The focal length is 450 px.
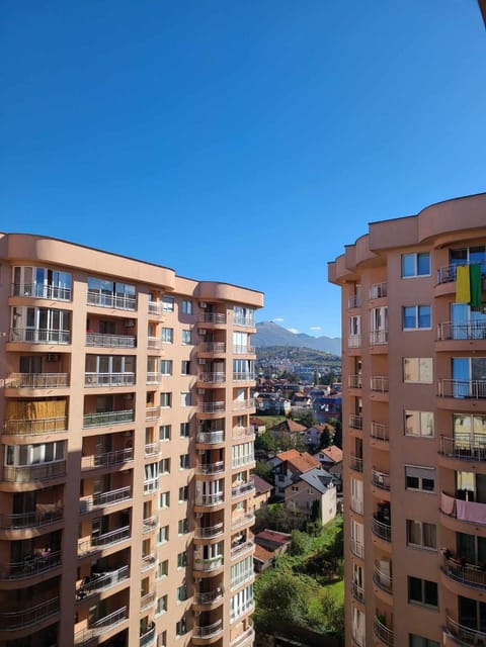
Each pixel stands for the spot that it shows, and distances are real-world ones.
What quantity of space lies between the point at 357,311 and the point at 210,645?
67.1ft

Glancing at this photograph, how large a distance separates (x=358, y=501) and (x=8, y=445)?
1392 centimetres

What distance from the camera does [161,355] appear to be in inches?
898

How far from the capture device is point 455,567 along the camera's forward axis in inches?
552

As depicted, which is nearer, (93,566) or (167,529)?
(93,566)

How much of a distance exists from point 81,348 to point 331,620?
1144 inches

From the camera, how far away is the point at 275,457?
246 ft

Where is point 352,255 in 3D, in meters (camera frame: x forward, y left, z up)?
(19.55, -4.77, 2.96)

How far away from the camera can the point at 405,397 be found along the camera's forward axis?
16.0 metres

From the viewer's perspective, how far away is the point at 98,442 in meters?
20.0

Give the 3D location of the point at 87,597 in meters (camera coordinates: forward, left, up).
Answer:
(18.39, 6.34, -11.22)

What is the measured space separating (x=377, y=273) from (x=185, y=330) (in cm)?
1153

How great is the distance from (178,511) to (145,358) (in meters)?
8.92

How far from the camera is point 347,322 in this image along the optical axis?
69.7 ft

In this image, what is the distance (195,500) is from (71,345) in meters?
12.4

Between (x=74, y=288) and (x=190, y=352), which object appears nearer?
(x=74, y=288)

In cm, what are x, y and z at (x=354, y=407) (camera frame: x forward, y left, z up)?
(1997, -496, -375)

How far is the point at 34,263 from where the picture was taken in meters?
17.4

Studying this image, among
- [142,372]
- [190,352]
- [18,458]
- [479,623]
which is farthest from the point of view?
[190,352]

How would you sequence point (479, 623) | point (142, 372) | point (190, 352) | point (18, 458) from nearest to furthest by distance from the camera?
point (479, 623) → point (18, 458) → point (142, 372) → point (190, 352)

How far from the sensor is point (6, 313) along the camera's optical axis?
17.1m

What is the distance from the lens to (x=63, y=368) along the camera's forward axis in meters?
18.4

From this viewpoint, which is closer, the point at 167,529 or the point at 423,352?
the point at 423,352
